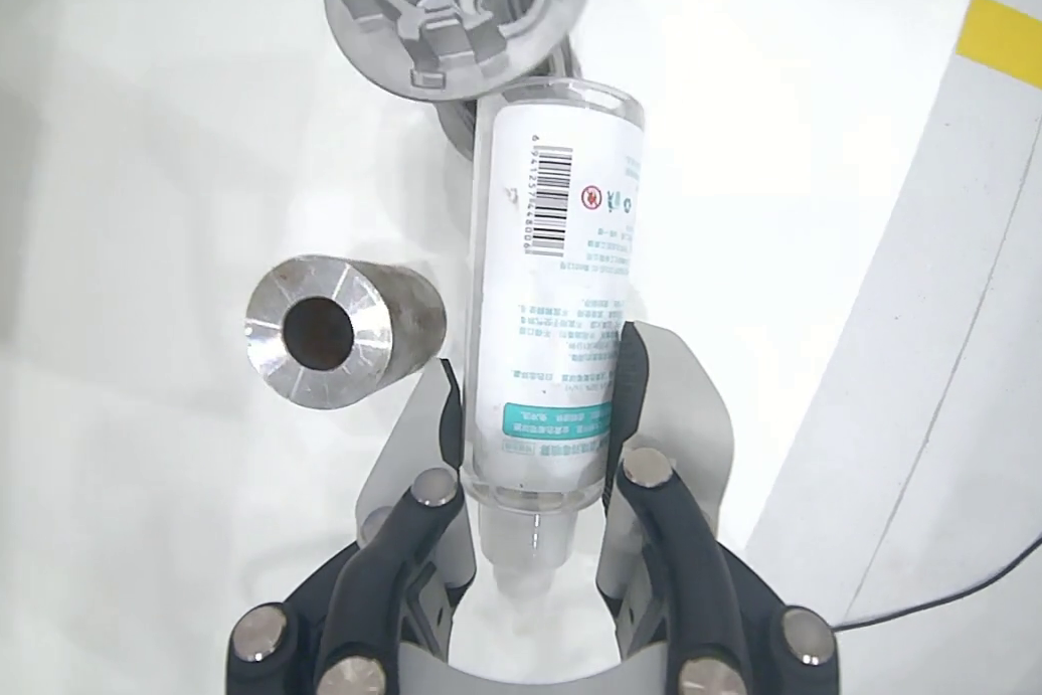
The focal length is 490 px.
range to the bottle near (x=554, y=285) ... 96 millimetres
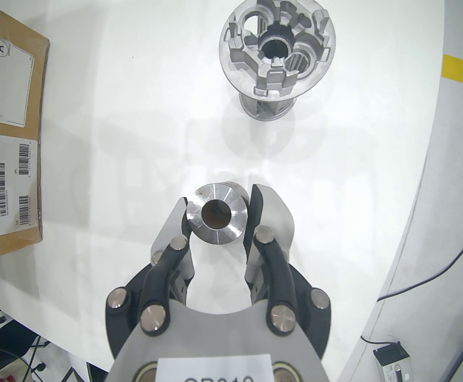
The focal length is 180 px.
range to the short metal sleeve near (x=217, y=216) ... 111 millimetres
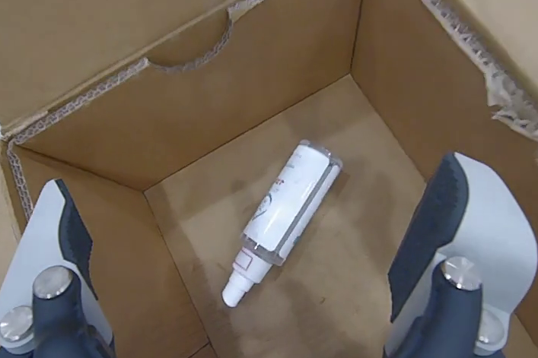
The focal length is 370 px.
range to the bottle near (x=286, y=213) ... 270 millimetres
